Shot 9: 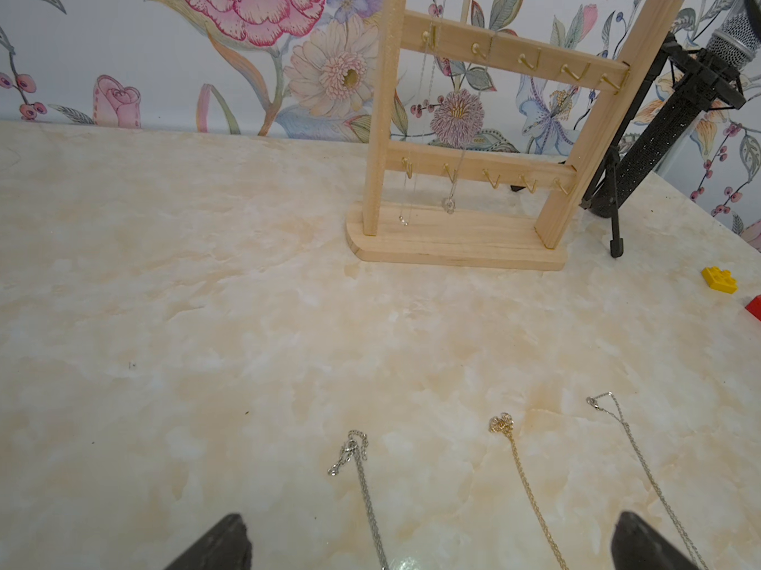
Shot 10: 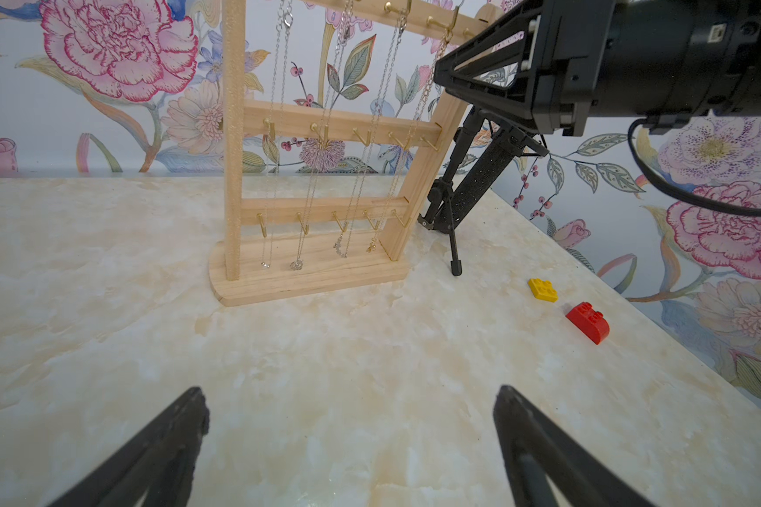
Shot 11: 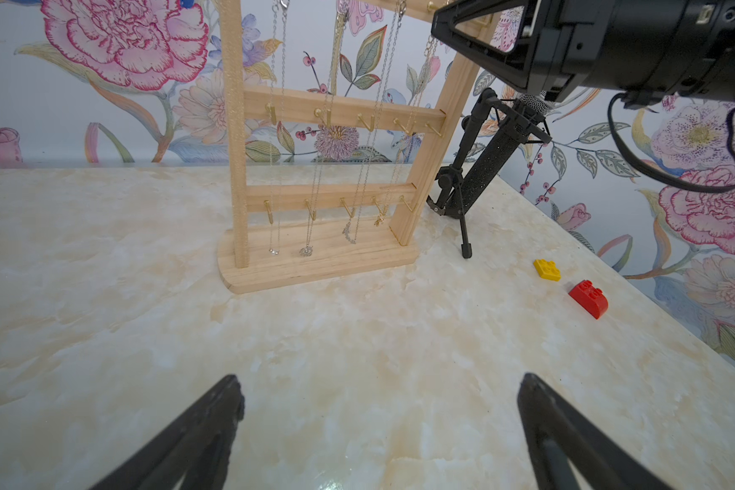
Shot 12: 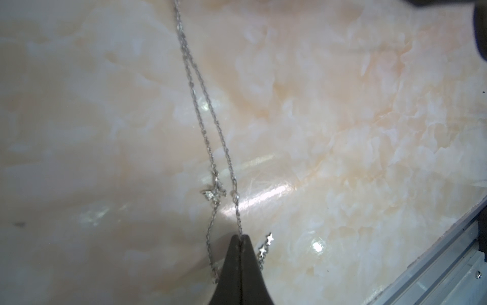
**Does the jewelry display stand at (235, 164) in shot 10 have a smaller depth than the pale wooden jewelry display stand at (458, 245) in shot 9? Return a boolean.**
true

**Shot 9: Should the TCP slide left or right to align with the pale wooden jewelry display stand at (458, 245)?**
right

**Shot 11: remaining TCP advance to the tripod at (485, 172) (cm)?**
38.7 cm

